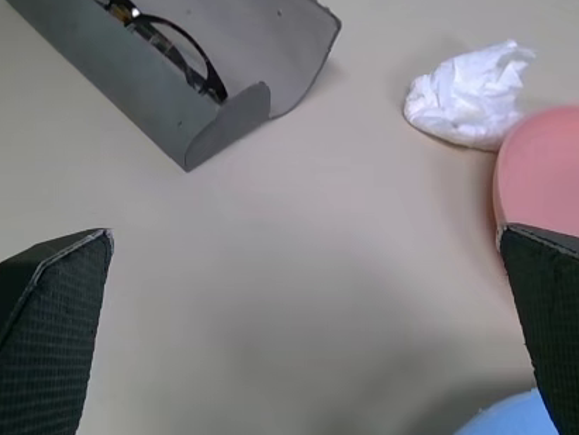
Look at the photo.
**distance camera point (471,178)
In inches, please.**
About 12.3 inches from the camera.

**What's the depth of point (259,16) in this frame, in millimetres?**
Looks like 339 millimetres.

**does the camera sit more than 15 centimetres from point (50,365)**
No.

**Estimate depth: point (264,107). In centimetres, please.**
I'd estimate 28.6 centimetres.

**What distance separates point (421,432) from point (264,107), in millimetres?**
Around 168 millimetres, point to point.

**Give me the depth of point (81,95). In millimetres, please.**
It's roughly 278 millimetres from the lens.

